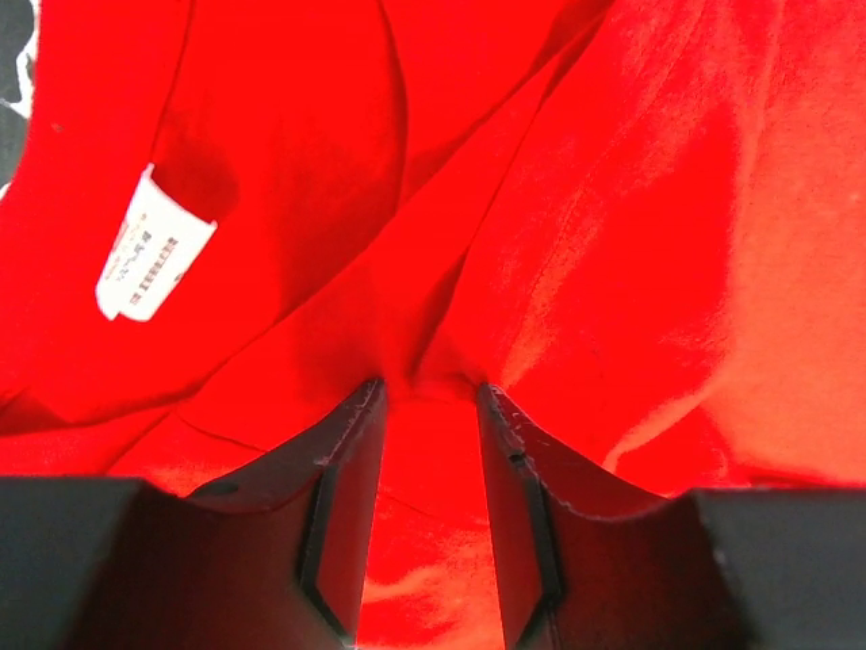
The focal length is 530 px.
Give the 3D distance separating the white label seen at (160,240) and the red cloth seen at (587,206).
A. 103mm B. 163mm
A. 103mm
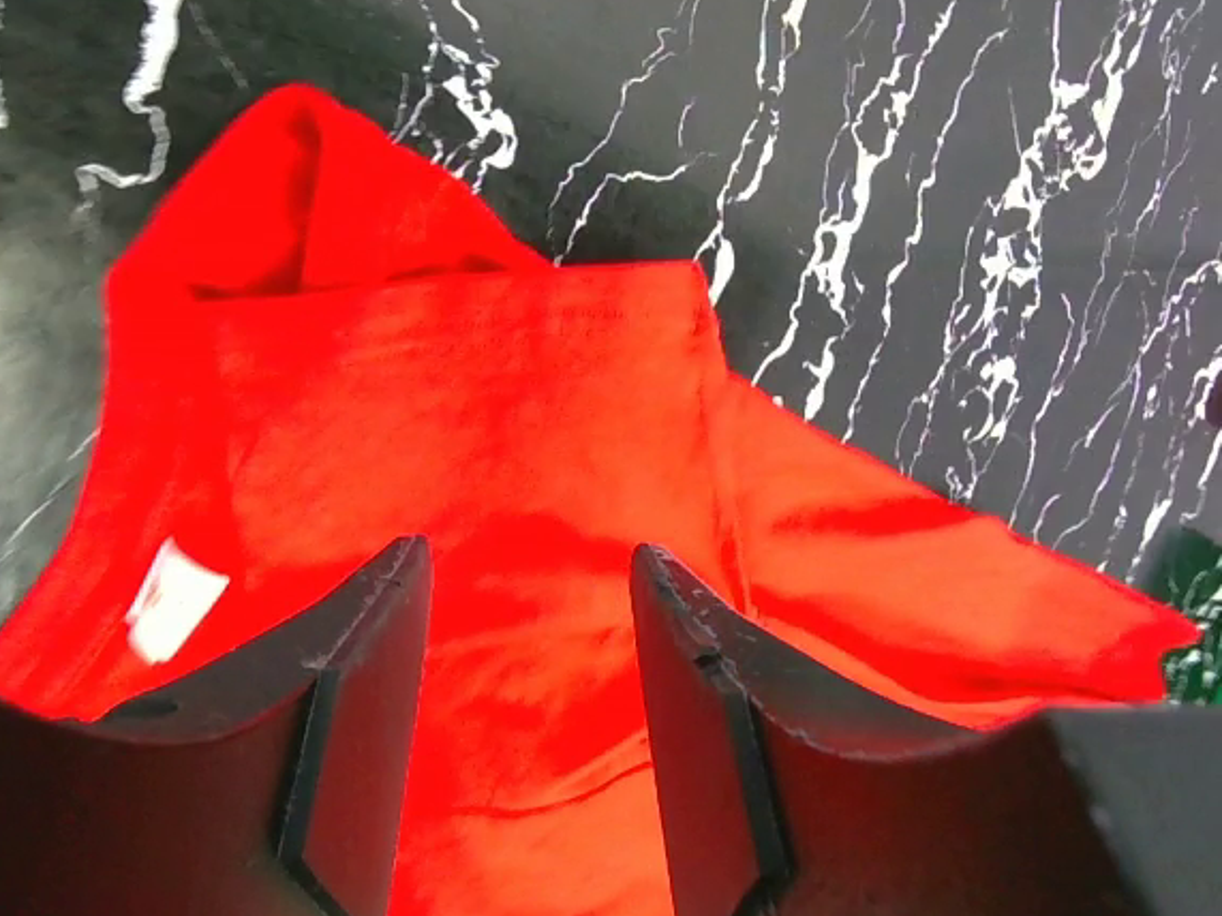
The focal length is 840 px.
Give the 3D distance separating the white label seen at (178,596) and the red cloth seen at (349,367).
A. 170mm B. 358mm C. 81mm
C. 81mm
